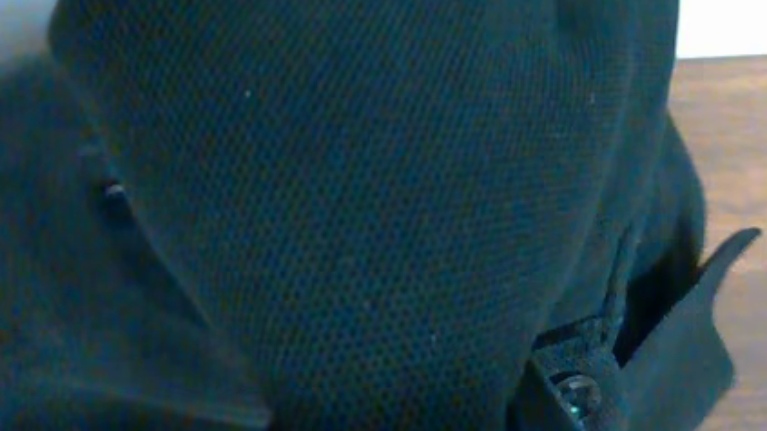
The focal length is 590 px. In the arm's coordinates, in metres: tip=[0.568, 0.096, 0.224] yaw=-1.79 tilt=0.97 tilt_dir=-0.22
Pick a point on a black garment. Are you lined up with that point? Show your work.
Black garment: at (356, 171)
Spot straight below the gripper: (423, 343)
Error right in the picture: about -0.008 m
Error up in the picture: about 0.013 m
Picture right, in the arm's axes = (cos(yaw), sin(yaw)) = (cos(-1.79), sin(-1.79)) = (-0.217, -0.976)
Picture up, in the arm's axes = (-sin(yaw), cos(yaw)) = (0.976, -0.217)
Move = error right * picture right + error up * picture up = -0.008 * (-0.217, -0.976) + 0.013 * (0.976, -0.217) = (0.014, 0.005) m
New position = tip + move = (0.568, 0.096) + (0.014, 0.005) = (0.582, 0.101) m
Length of the move = sqrt(0.014^2 + 0.005^2) = 0.015 m
Lined up (within 0.02 m)? 0.015 < 0.02, so yes
